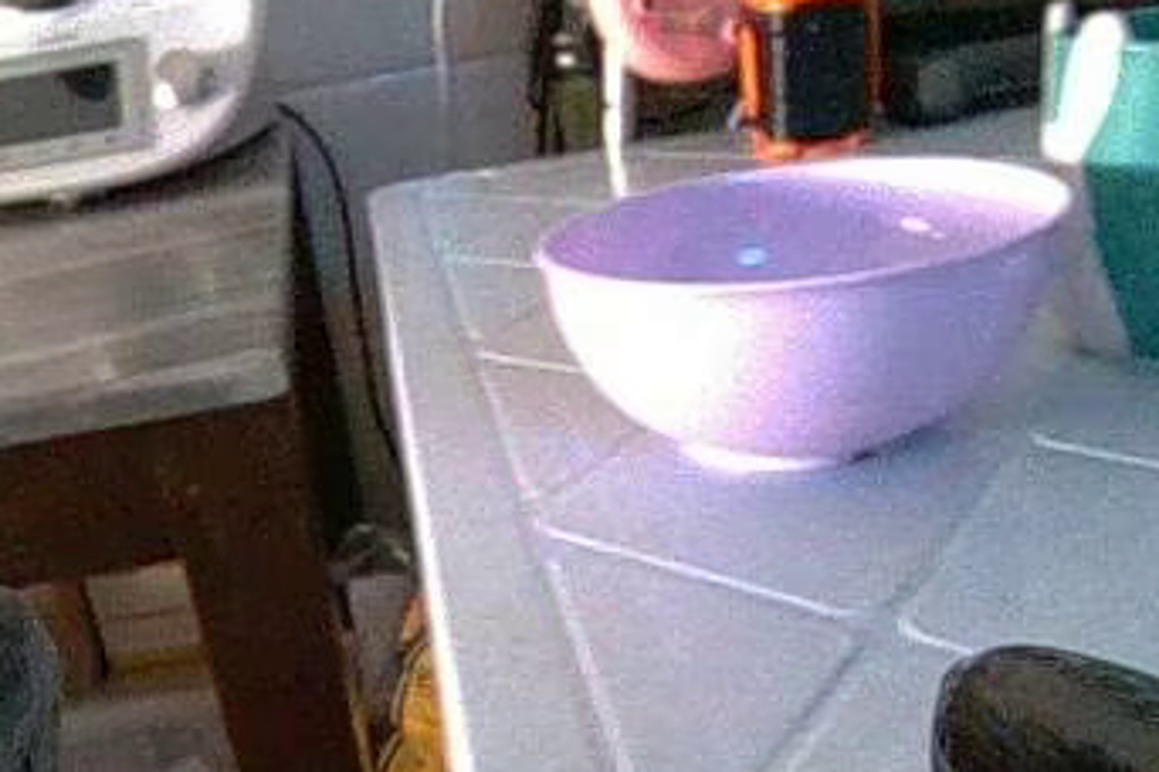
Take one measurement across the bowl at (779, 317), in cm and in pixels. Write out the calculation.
True size ≈ 11.9 cm
Endpoints: (569, 347), (1049, 279)
Size in the image = √((1049 − 569)² + (347 − 279)²) = 485 px
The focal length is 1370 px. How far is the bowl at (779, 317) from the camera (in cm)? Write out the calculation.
Depth = focal length × true size ÷ size in the image = 1370 × 11.9 ÷ 485 = 33.6 cm
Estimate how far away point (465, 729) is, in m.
0.284
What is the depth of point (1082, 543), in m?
0.314
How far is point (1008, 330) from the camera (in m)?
0.344
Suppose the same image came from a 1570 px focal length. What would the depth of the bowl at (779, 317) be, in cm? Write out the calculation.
Depth = focal length × true size ÷ size in the image = 1570 × 11.9 ÷ 485 = 38.5 cm
